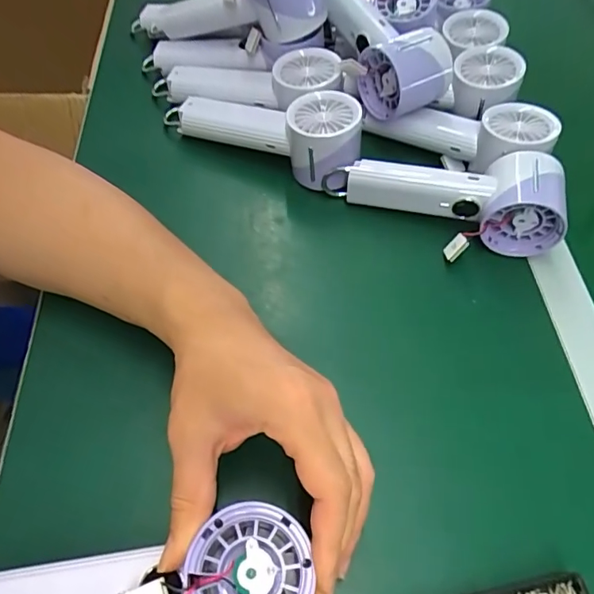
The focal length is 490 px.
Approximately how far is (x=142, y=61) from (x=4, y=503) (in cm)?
44.1

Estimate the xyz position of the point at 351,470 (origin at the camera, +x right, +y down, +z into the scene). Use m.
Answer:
(0.028, 0.089, 0.249)

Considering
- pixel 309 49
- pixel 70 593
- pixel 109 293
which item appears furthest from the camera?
pixel 309 49

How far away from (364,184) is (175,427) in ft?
0.82

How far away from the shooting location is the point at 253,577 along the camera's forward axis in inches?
9.53

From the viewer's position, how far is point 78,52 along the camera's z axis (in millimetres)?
518

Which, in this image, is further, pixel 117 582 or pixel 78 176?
pixel 78 176

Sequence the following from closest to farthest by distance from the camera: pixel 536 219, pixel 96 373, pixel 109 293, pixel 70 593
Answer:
pixel 70 593
pixel 109 293
pixel 96 373
pixel 536 219

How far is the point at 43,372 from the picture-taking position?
0.35 m

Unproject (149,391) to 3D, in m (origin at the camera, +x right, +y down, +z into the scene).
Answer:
(-0.103, 0.066, 0.341)

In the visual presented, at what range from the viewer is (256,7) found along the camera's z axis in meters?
0.44

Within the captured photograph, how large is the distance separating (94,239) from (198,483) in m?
0.17

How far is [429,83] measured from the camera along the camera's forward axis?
434mm

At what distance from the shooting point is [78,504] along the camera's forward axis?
320mm

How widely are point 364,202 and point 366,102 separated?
4.21 inches

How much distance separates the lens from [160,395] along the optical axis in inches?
13.40

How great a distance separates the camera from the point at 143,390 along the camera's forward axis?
34.1 centimetres

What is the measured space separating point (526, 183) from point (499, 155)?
0.04 meters

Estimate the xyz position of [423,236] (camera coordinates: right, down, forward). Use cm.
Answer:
(11.0, -5.3, 42.4)

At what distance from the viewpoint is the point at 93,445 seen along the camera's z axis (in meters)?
0.34

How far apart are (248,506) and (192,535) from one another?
0.098 ft

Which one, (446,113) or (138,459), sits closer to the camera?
(138,459)

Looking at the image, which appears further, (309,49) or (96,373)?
(309,49)
